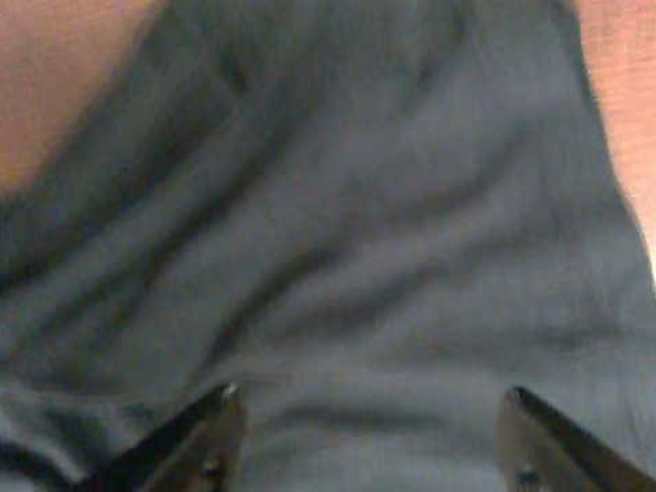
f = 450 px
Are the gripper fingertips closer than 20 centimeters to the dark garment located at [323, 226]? yes
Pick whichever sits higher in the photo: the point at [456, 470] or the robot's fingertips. the robot's fingertips
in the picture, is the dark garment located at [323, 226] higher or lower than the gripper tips higher
